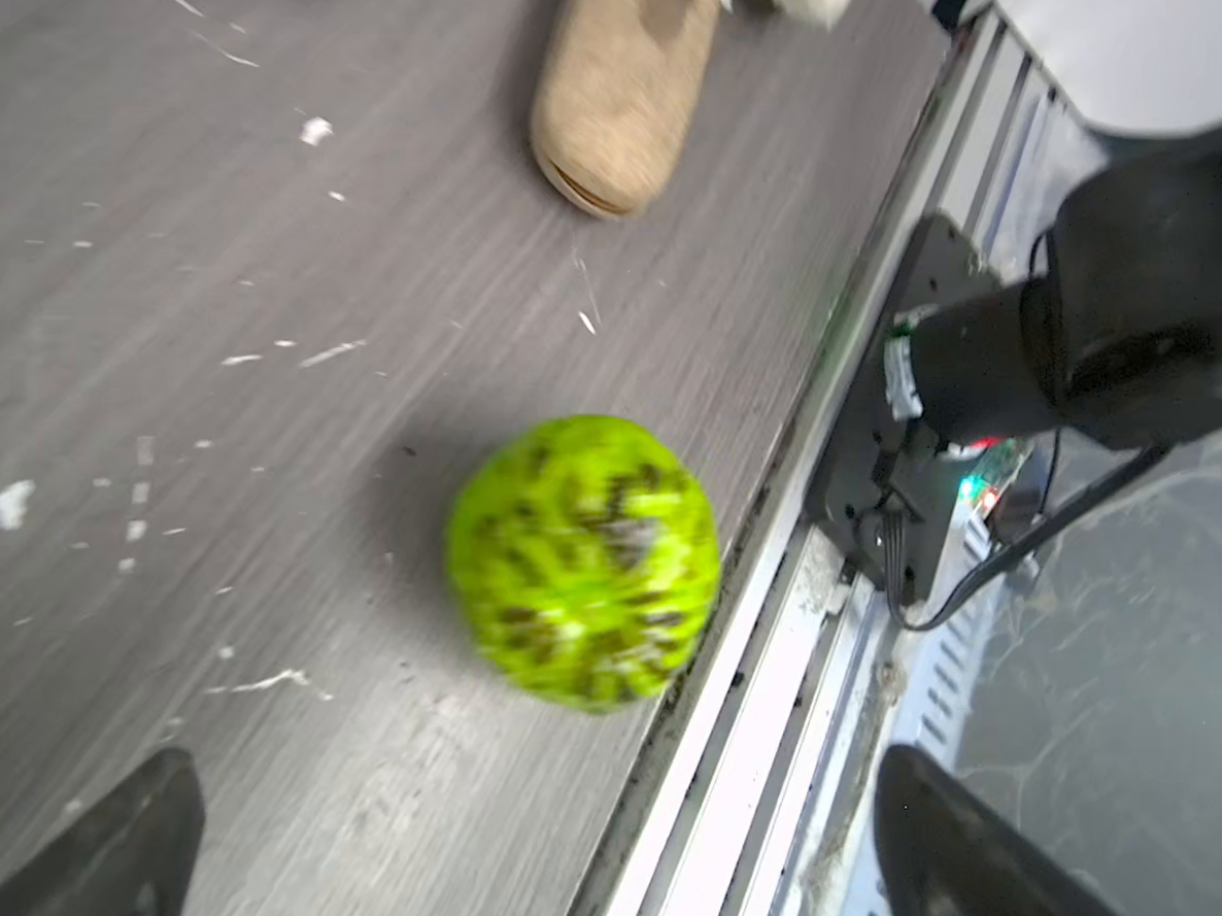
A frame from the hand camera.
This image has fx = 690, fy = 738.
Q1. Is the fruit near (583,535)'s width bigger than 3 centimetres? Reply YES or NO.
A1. YES

